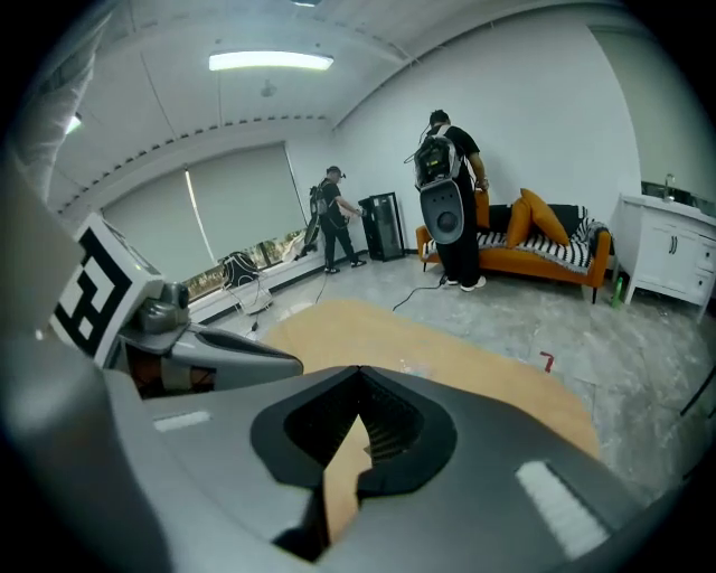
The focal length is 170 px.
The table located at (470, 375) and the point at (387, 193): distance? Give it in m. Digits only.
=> 2.78
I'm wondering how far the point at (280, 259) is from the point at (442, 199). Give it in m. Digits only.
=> 2.74
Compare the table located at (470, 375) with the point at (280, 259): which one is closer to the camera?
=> table located at (470, 375)
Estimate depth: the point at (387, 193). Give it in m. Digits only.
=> 2.52
